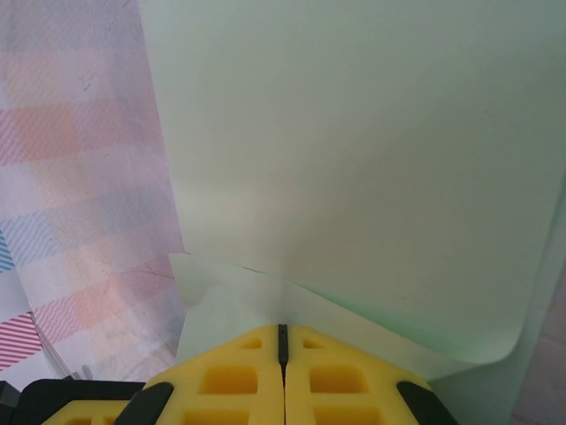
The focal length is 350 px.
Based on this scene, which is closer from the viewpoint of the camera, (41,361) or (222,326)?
(222,326)

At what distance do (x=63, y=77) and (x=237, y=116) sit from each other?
119mm

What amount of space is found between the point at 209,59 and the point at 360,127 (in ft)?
0.145

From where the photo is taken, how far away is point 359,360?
0.070 meters

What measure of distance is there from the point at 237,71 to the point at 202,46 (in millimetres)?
14

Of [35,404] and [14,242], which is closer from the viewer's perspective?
[35,404]

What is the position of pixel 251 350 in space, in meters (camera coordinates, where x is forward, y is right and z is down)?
(0.075, -0.006, 0.030)

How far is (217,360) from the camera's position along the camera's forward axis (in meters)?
0.071

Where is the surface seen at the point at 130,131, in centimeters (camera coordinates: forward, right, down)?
(12.5, -5.4, -3.0)

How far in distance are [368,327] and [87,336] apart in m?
0.313

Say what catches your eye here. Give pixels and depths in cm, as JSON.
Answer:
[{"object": "paper", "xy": [354, 133], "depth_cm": 6.3}]

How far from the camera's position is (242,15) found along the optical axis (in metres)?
0.073

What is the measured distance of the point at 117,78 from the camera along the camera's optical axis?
0.120 m

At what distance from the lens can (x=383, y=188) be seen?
6.2 cm

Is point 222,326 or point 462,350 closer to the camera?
point 462,350

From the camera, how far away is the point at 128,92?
0.384ft

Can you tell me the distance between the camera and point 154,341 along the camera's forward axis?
17.9 centimetres

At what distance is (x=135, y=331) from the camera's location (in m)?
0.197
